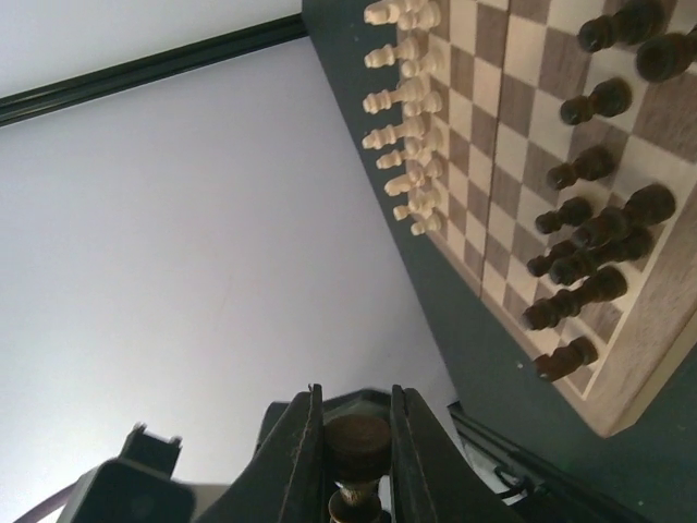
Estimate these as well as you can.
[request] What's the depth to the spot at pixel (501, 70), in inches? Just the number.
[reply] 9.6
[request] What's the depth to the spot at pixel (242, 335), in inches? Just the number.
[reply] 27.9
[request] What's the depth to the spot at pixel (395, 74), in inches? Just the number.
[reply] 17.4
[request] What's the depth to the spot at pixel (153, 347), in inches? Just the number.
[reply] 27.2
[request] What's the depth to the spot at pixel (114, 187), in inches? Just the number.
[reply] 28.1
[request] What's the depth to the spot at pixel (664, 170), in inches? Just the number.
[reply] 6.8
